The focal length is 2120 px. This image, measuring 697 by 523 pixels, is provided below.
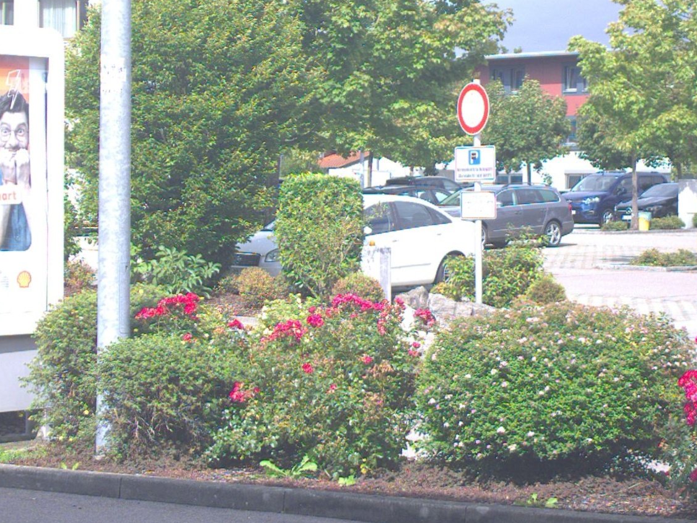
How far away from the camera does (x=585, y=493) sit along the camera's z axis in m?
10.3

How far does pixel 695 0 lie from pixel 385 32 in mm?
10109

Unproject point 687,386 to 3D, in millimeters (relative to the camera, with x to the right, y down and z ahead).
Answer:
(1657, 611, 10468)

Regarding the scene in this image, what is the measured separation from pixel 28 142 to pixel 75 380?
66.9 inches

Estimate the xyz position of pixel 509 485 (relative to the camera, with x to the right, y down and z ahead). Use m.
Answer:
(0.79, 1.09, 10.50)

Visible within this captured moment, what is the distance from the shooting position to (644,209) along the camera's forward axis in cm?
6424

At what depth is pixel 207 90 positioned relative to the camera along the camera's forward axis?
28.0 meters

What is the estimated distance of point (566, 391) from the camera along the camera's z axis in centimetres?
1021

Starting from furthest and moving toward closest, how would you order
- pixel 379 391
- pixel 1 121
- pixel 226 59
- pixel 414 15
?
pixel 414 15
pixel 226 59
pixel 1 121
pixel 379 391

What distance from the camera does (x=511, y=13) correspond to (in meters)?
33.1

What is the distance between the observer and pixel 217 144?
26407 millimetres

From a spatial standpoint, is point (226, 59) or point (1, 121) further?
point (226, 59)

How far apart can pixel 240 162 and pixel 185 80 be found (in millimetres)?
1230

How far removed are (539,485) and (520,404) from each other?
0.54 metres

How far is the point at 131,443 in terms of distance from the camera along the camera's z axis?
11648 mm

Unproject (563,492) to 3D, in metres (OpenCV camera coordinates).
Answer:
(1.03, 1.10, 10.24)

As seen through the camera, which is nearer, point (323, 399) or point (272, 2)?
point (323, 399)

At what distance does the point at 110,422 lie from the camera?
12413 millimetres

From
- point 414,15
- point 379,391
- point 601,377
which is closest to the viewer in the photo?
point 601,377

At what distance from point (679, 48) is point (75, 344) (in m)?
26.7

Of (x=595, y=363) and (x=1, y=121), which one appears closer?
(x=595, y=363)

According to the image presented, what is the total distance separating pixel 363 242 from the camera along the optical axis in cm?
2486

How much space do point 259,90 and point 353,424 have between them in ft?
52.5
